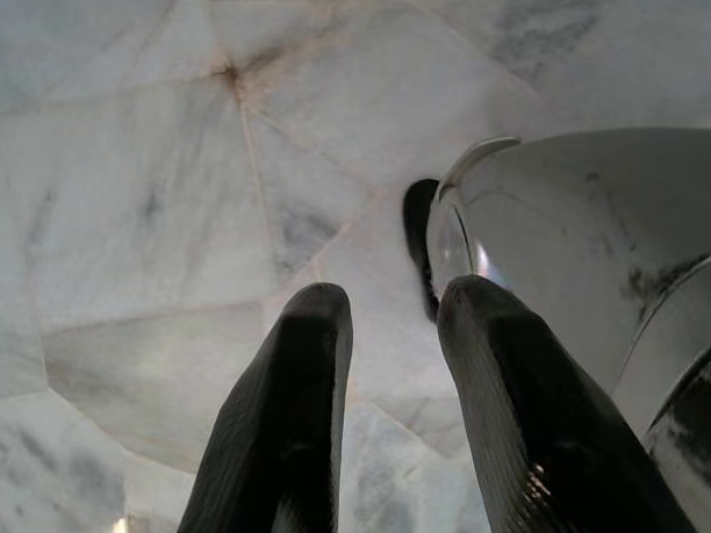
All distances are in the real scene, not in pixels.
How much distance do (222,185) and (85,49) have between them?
276mm

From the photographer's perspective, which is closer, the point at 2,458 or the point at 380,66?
the point at 380,66

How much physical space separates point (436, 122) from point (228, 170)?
294mm

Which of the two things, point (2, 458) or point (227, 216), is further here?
point (2, 458)

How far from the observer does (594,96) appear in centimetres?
60.7

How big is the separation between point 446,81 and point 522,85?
0.10m

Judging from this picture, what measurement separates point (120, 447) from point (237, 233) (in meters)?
0.39

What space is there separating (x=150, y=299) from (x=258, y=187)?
23.2cm

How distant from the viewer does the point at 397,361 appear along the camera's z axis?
667 millimetres

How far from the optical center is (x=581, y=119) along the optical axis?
61.1cm

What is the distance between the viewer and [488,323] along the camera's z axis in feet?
0.25

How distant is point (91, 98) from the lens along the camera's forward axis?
676mm

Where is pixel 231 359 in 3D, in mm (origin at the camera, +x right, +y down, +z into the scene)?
(-180, 136, 692)

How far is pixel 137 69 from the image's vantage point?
0.66 m

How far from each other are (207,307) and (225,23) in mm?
396

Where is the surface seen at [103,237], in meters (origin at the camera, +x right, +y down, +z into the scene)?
(-0.370, -0.043, 0.696)

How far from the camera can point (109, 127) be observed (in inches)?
26.66

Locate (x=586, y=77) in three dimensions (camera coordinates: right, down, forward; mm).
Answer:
(300, -246, 606)

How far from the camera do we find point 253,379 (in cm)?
6.8

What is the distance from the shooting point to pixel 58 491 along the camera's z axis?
2.467 feet
